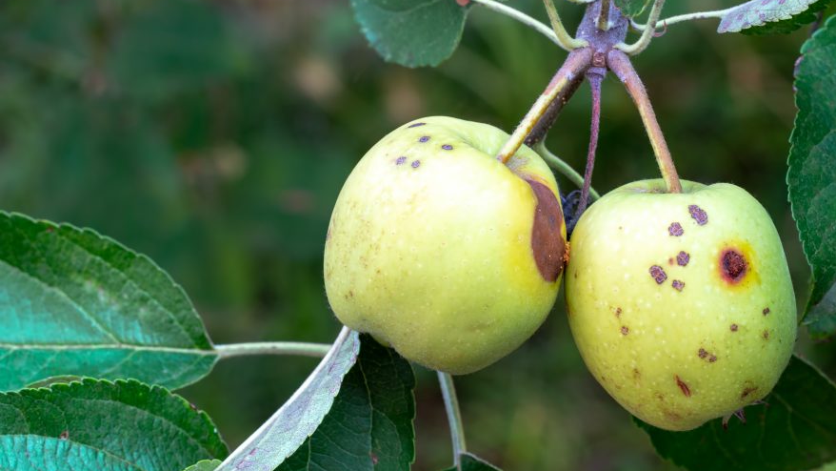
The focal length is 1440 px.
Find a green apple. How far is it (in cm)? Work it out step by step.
Pixel: (446, 245)
Endpoints: (434, 368), (459, 120)
Apparent size = sqrt((459 - 434)^2 + (368 - 120)^2) = 249 px
Actual size ≈ 5.7 cm
Depth = focal length * actual size / apparent size = 1440 * 5.7 / 249 = 33.0 cm
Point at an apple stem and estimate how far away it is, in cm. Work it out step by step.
Pixel: (593, 128)
Endpoints: (581, 214), (601, 53)
Apparent size = sqrt((601 - 581)^2 + (214 - 53)^2) = 162 px
Actual size ≈ 4.0 cm
Depth = focal length * actual size / apparent size = 1440 * 4.0 / 162 = 35.6 cm
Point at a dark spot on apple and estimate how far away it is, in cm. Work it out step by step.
Pixel: (547, 233)
Endpoints: (541, 182), (552, 280)
Apparent size = sqrt((552 - 541)^2 + (280 - 182)^2) = 99 px
Actual size ≈ 2.3 cm
Depth = focal length * actual size / apparent size = 1440 * 2.3 / 99 = 33.5 cm
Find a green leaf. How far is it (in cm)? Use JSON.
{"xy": [770, 434], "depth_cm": 41.0}
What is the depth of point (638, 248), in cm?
32.8
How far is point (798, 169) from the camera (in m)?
0.34
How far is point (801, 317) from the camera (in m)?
0.33
